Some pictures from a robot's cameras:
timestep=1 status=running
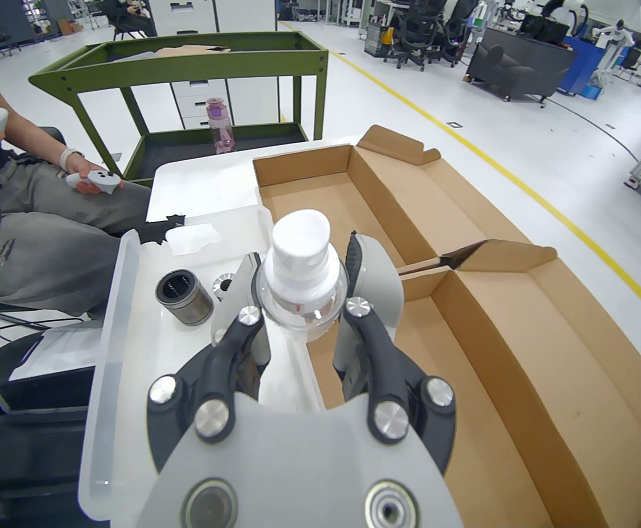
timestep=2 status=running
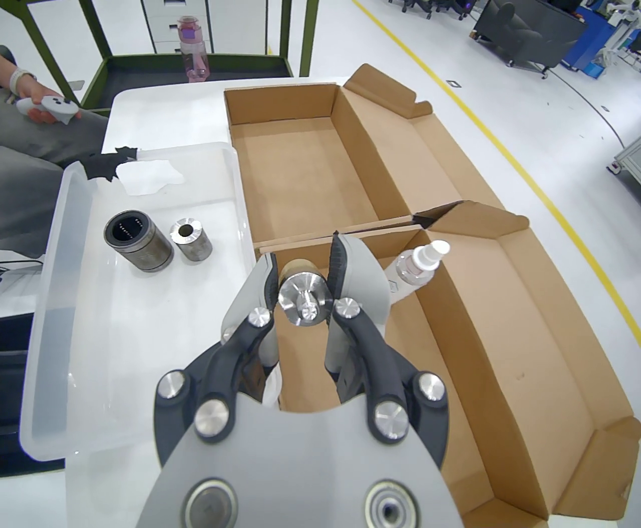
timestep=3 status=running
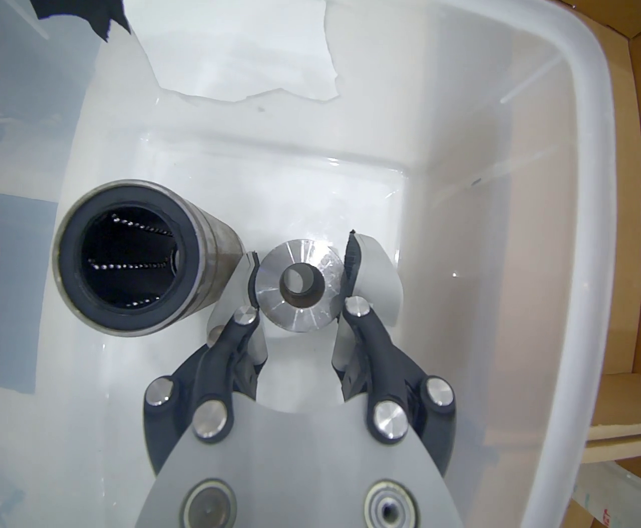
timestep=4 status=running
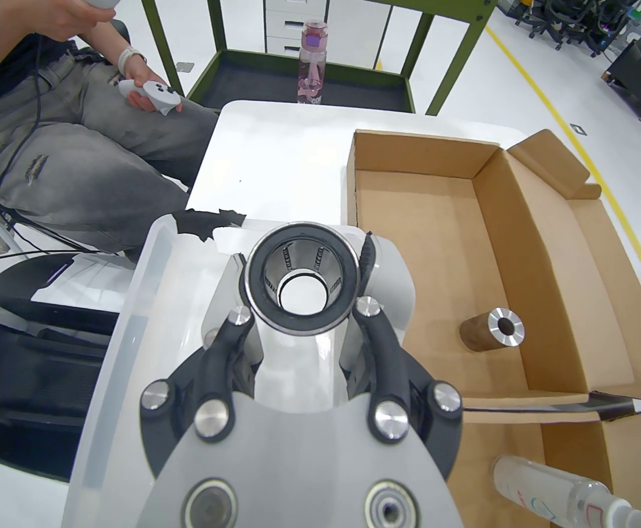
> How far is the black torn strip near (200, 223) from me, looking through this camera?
21.5 centimeters
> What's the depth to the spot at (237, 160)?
37.6 centimeters
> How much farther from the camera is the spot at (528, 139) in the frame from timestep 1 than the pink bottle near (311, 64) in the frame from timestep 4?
139.6 centimeters
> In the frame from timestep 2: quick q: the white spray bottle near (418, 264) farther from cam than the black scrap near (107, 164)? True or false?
False
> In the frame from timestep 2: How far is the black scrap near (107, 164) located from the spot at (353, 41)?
273.3 centimeters
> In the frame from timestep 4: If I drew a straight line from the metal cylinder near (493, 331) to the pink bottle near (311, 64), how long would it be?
74.1 centimeters
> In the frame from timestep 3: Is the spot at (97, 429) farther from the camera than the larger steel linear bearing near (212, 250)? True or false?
True
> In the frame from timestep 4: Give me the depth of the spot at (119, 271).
53.5 centimeters
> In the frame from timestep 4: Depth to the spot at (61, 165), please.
37.6 centimeters
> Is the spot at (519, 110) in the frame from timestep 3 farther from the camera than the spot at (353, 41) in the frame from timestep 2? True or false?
False
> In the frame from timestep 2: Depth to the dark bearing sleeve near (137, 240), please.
25.9 centimeters
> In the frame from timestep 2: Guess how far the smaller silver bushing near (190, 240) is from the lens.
28.6 centimeters
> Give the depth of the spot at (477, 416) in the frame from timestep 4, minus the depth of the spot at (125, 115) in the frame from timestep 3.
4.1 centimeters
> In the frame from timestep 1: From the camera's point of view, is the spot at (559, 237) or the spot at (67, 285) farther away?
The spot at (559, 237)
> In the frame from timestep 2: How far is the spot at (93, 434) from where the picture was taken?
22.9 centimeters
